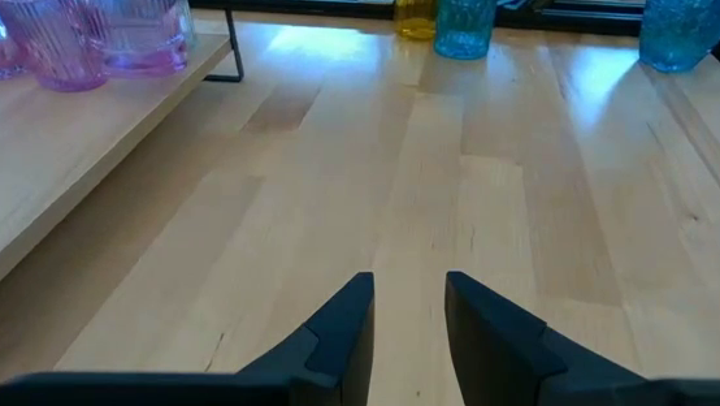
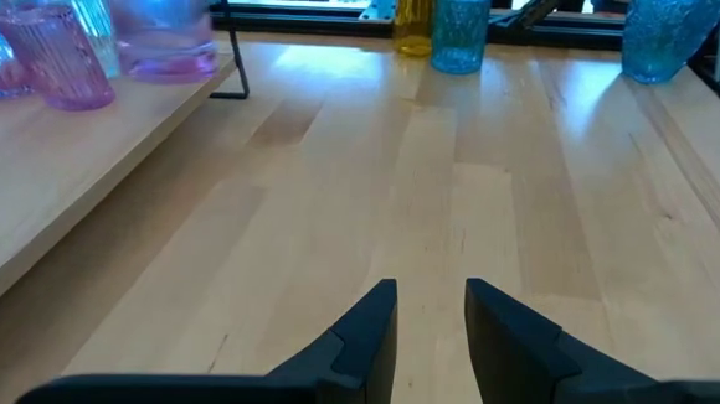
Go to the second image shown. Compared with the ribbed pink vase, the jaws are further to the right in the image.
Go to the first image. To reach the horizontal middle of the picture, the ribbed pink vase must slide right.
